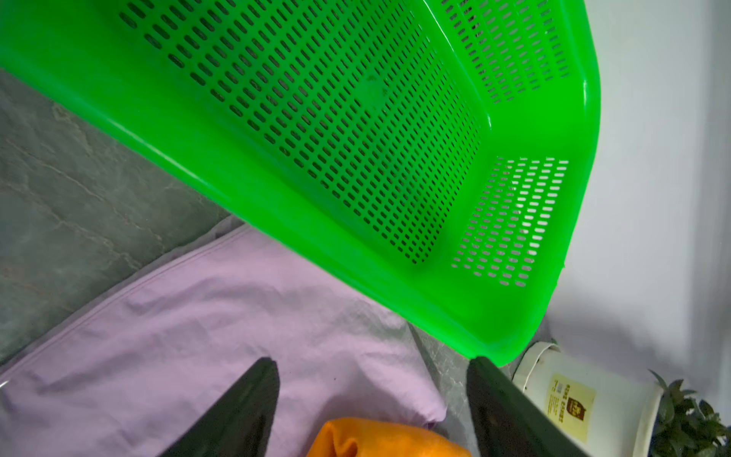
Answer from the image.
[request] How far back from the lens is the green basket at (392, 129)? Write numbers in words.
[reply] Twenty-three centimetres.
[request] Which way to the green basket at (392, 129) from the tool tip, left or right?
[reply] Right.
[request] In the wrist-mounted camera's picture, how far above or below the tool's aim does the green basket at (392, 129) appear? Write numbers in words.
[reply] Up: six centimetres.
